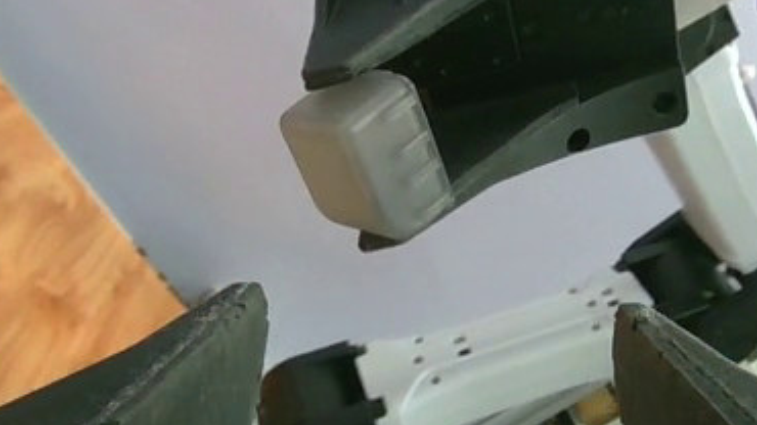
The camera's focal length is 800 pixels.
depth to the held box at [367, 156] - 182 mm
the held box at [367, 156] lateral offset - 17 mm to the left
